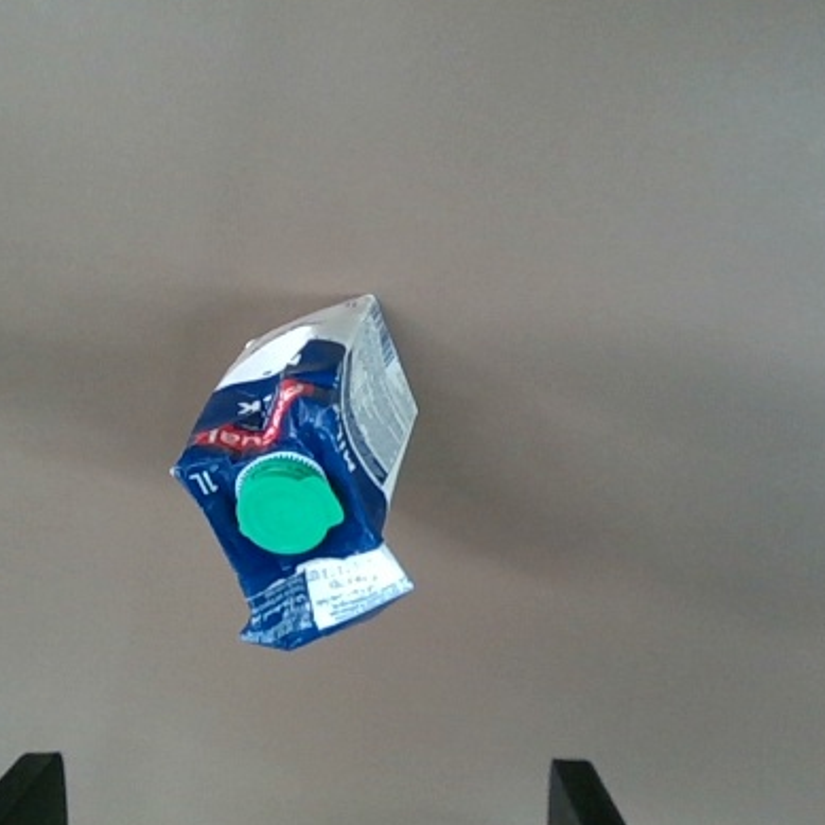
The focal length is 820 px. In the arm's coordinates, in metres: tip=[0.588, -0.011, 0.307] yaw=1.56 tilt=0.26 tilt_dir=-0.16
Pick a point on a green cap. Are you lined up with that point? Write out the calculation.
Green cap: pixel (287, 499)
Going straight down, the gripper lands at: (347, 534)
Offset right in the image ≈ -0.019 m
Offset up in the image ≈ 0.014 m
Image right, in the arm's axes = (cos(yaw), sin(yaw)) = (cos(1.56), sin(1.56)) = (0.011, 1.000)
Image up, in the arm's axes = (-sin(yaw), cos(yaw)) = (-1.000, 0.011)
Move = offset right × image right + offset up × image up = -0.019 × (0.011, 1.000) + 0.014 × (-1.000, 0.011) = (-0.014, -0.019) m
New position = tip + move = (0.588, -0.011) + (-0.014, -0.019) = (0.574, -0.030) m
Length of the move = √((-0.014)² + (-0.019)²) = 0.024 m
Lined up (within 0.02 m)? 0.024 ≥ 0.02, so no
